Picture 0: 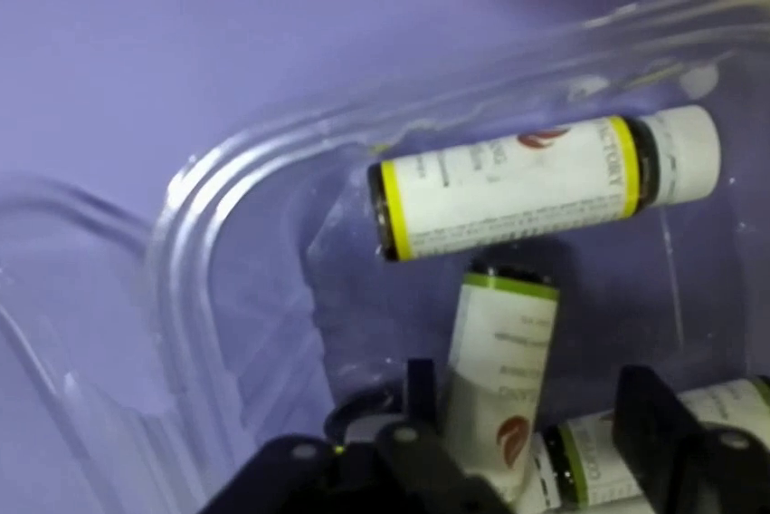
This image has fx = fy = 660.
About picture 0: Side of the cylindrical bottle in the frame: right.
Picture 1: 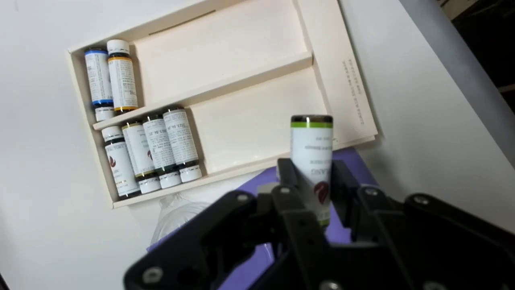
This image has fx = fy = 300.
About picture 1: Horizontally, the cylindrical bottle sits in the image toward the left.
